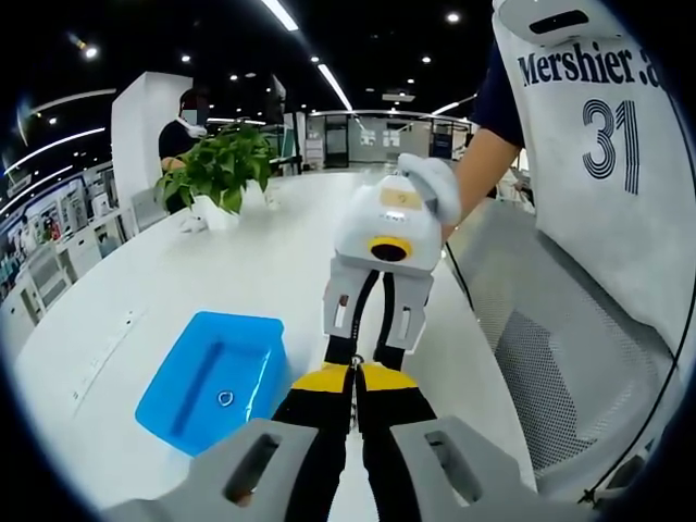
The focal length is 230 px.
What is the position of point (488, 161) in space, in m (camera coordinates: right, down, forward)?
(0.191, -0.140, 0.254)

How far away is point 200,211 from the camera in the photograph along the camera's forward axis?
24.25 inches

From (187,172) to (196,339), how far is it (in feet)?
1.71

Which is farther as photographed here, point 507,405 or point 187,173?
point 187,173

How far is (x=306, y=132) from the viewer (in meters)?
5.30

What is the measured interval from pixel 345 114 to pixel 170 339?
619.9 cm

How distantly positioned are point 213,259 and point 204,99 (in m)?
1.43

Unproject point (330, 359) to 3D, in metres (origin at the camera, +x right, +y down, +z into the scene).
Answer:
(-0.016, 0.075, 0.166)

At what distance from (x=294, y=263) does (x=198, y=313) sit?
236mm

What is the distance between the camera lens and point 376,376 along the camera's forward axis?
0.10 meters

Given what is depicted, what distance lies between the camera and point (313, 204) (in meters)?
0.84

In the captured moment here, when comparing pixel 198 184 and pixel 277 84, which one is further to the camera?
pixel 277 84

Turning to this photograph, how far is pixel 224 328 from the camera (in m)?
0.24

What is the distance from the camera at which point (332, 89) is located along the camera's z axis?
13.546 feet

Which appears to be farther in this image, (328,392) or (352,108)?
(352,108)

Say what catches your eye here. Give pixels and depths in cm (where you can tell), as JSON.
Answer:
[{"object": "potted plant", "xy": [223, 163], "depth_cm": 48.1}, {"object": "white jersey", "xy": [609, 218]}]

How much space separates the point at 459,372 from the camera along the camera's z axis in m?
0.22

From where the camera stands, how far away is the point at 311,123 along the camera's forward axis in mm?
5196
